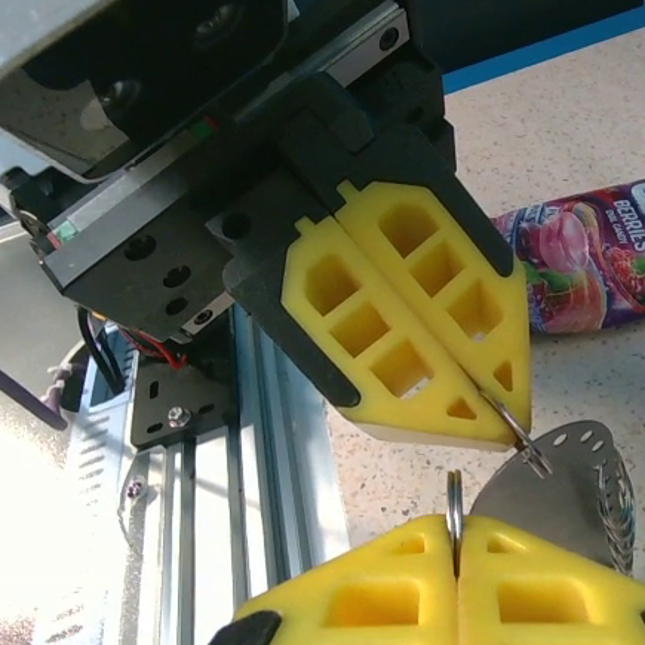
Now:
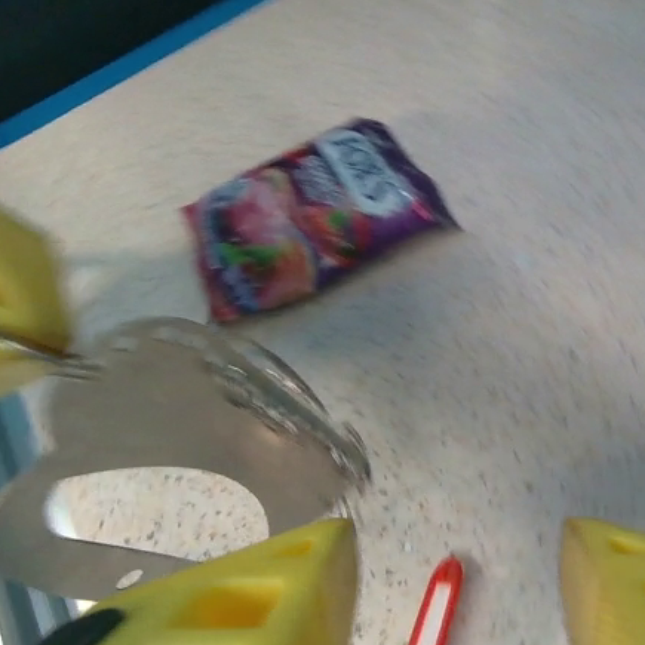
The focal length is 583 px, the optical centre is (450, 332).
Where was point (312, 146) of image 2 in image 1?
[625, 190]
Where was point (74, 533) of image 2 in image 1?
[339, 486]
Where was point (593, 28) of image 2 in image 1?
out of view
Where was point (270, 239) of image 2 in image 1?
[568, 269]
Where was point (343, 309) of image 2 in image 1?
[626, 354]
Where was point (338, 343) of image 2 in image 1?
[617, 386]
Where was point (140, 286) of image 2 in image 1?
hidden
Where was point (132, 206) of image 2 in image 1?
hidden
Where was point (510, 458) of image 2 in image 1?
out of view
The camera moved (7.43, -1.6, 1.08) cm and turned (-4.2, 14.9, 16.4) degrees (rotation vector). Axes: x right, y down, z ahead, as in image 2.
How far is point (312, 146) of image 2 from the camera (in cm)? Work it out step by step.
Same point in image 1: (625, 190)
Lens distortion: small
Without the rotation = (625, 190) rotated by (4.2, -14.9, -16.4) degrees = (420, 128)
Disparity in x = 420 - 312 = 108 px
Pixels from centre = 420 - 450 = -30 px
Depth = (focal length * move right - pixels from centre * move ahead) / disparity = (583 * 7.43 - (-30) * 1.08) / 108 = (4331.69 - (-32.4)) / 108 = 4364.09 / 108 = 40.4 cm
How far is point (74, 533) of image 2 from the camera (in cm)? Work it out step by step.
Same point in image 1: (339, 486)
Lens distortion: small
Without the rotation = (339, 486) rotated by (4.2, -14.9, -16.4) degrees = (223, 500)
Disparity in x = 223 - 74 = 149 px
Pixels from centre = 223 - 450 = -227 px
Depth = (focal length * move right - pixels from centre * move ahead) / disparity = (583 * 7.43 - (-227) * 1.08) / 149 = (4331.69 - (-245.16)) / 149 = 4576.85 / 149 = 30.7 cm
